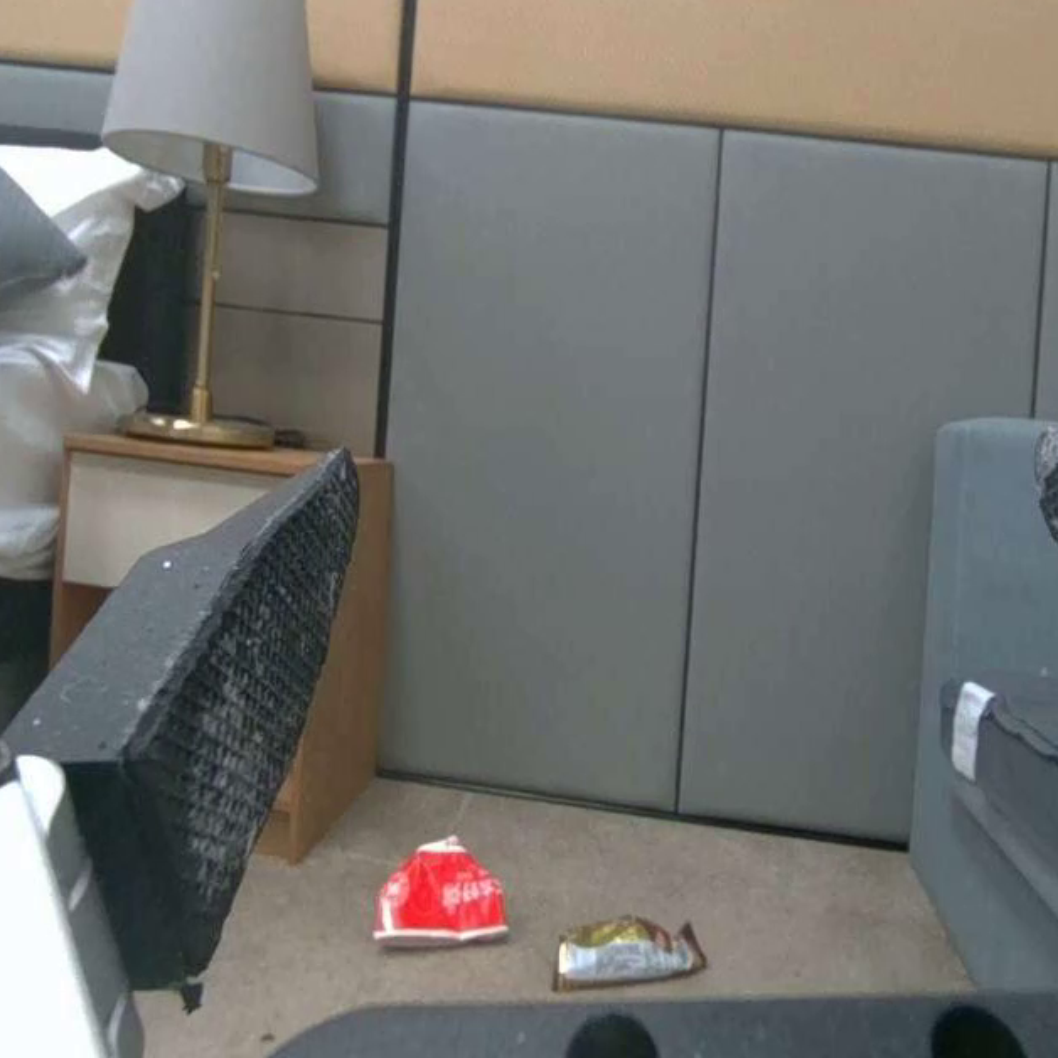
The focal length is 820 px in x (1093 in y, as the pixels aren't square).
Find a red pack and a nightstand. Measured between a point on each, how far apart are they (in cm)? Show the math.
Red pack: at (438, 900), depth ≈ 102.5 cm
Nightstand: at (135, 496), depth ≈ 111.6 cm
Difference in the image plane ≈ 57.7 cm
Depth difference = 111.6 − 102.5 = 9.1 cm
Total distance = √(difference in the image plane² + depth difference²) = √(57.7² + 9.1²) = 58.4 cm
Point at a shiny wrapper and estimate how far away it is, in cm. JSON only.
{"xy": [619, 951], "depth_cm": 100.9}
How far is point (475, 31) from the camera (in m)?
1.417
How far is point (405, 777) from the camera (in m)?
1.405
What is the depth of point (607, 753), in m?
1.394
